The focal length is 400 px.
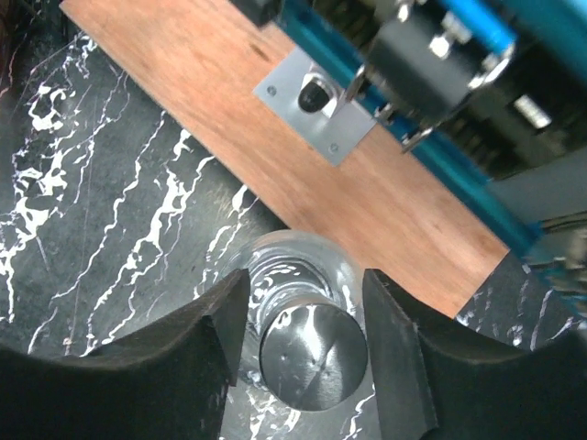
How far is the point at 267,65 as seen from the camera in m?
0.36

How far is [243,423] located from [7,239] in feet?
0.83

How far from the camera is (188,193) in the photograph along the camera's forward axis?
0.36 m

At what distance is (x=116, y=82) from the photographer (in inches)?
14.29

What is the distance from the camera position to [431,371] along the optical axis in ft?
0.21

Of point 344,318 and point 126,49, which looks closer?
point 344,318

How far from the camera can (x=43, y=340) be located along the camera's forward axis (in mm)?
338

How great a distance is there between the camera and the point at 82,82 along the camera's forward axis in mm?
361

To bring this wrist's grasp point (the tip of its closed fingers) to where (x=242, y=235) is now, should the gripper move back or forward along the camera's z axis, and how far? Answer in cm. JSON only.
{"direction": "forward", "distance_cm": 20.8}

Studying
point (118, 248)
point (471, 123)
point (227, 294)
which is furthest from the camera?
point (118, 248)

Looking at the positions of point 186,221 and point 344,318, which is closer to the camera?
point 344,318

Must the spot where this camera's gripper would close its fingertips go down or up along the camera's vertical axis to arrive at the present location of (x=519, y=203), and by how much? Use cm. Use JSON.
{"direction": "up", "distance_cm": 2.3}

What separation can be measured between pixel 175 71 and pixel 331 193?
0.17 m

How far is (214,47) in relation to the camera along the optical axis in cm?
35.9

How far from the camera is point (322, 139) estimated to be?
0.35m

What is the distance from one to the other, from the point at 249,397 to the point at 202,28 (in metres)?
0.33

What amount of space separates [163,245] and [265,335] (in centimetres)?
25.7

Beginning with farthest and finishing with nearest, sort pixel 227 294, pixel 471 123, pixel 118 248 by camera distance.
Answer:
1. pixel 118 248
2. pixel 227 294
3. pixel 471 123

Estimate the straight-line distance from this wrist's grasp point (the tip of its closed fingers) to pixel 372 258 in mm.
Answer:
212

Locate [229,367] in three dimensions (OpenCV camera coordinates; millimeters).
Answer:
(-18, 41, 112)

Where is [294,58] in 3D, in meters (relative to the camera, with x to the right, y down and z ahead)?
(0.002, -0.146, 0.360)

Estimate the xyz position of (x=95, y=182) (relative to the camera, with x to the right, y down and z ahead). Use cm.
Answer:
(-17.2, -3.2, 35.3)

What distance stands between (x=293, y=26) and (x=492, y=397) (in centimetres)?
6.3

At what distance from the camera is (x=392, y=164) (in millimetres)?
359

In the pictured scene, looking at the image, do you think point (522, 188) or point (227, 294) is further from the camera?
point (227, 294)

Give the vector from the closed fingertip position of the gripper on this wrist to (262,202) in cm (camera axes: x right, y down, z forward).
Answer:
(-3.2, -3.7, 21.2)
